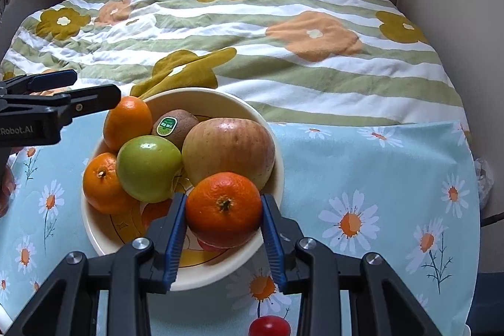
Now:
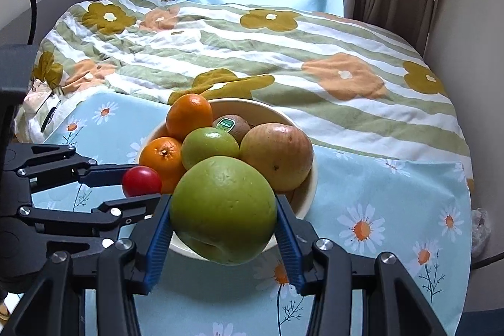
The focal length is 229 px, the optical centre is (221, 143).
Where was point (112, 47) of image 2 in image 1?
[69, 51]
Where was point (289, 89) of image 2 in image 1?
[254, 59]
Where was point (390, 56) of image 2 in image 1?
[361, 8]
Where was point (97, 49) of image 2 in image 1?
[56, 57]
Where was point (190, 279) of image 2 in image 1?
[162, 304]
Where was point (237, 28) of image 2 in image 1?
[192, 4]
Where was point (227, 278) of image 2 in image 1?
[199, 299]
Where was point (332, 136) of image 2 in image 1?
[308, 103]
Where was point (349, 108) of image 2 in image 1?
[324, 69]
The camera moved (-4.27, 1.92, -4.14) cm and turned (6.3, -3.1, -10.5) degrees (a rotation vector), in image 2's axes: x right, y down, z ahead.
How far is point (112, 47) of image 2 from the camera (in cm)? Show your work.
In image 1: (69, 51)
Lens distortion: too large to triangulate
Estimated depth: about 92.0 cm
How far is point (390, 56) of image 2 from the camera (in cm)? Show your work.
In image 1: (361, 8)
Lens distortion: too large to triangulate
Estimated depth: about 68.6 cm
